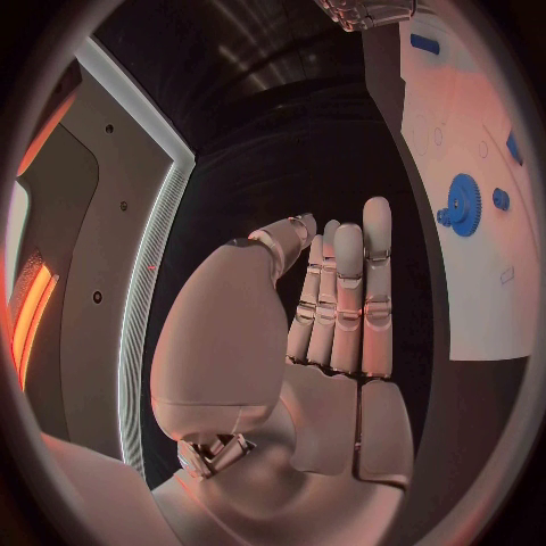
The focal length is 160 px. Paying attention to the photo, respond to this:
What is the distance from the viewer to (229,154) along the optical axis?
3.598 ft

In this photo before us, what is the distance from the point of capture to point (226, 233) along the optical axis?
897mm

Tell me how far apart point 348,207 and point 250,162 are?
0.702 meters

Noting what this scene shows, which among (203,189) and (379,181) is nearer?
(379,181)

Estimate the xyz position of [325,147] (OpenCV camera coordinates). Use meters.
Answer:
(0.275, -0.540, 0.694)

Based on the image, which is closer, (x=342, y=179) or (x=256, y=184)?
(x=342, y=179)

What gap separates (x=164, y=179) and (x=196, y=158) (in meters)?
0.401

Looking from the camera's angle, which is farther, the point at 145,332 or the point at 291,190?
the point at 145,332

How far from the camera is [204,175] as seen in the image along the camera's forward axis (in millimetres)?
1218

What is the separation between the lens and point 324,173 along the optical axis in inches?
26.35

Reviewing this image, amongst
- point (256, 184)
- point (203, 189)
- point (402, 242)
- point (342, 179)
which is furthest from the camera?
point (203, 189)

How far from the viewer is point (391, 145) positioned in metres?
0.530

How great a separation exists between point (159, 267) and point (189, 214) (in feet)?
1.816

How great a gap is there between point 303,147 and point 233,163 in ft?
1.802

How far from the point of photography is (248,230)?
81.6 cm

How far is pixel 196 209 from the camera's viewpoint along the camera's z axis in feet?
3.747

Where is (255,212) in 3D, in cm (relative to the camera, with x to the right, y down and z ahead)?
(-10.5, -27.1, 82.1)

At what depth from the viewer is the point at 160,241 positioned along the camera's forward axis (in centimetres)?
129.2

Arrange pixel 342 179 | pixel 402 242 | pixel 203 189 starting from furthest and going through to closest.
pixel 203 189
pixel 342 179
pixel 402 242

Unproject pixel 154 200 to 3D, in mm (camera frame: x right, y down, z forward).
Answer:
(-1254, -608, 1255)

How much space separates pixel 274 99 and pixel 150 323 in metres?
1.920

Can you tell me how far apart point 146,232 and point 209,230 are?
0.865 metres

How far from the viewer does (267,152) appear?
34.74 inches
